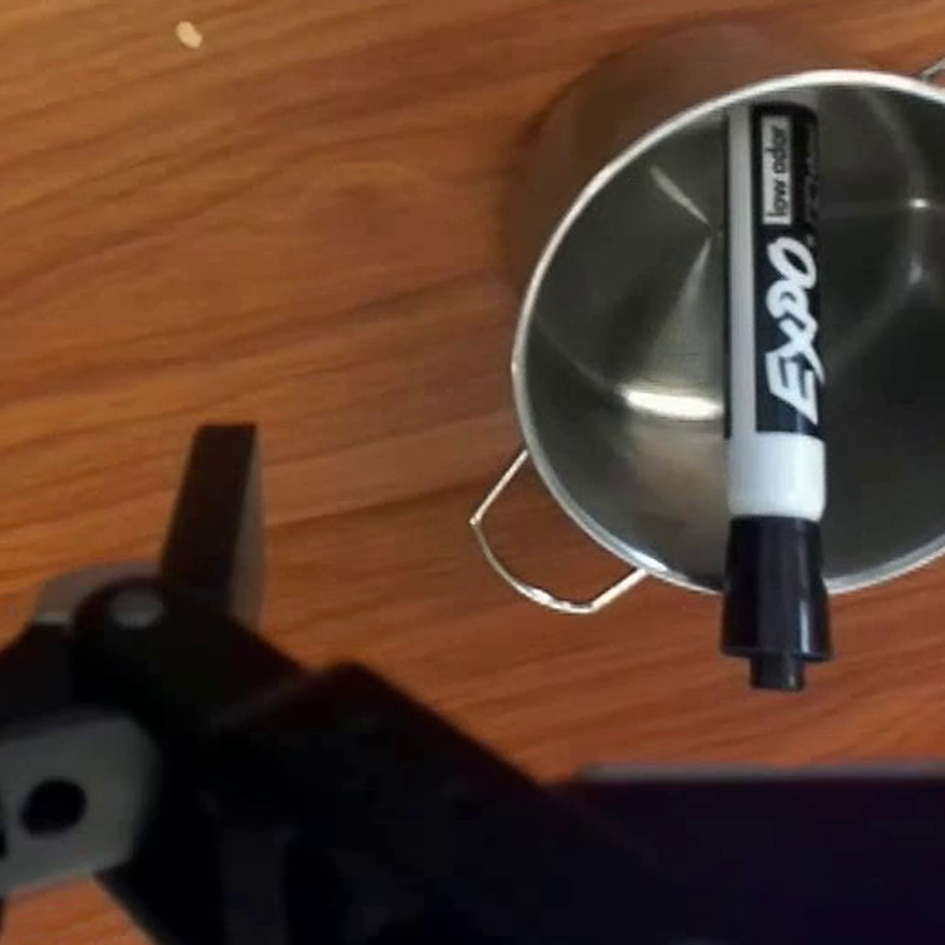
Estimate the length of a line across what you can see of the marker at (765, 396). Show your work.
Real size ≈ 1.5 cm
Edges: (727, 396), (820, 396)
Size in the image = 820 - 727 = 93 px
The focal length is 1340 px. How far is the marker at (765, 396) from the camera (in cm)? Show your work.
Distance from the camera = focal length * real size / size in the image = 1340 * 1.5 / 93 = 21.6 cm
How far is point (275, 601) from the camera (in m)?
0.32
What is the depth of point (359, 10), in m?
0.27
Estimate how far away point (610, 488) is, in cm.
25.3
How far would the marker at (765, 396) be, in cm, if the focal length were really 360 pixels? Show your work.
Distance from the camera = focal length * real size / size in the image = 360 * 1.5 / 93 = 5.8 cm
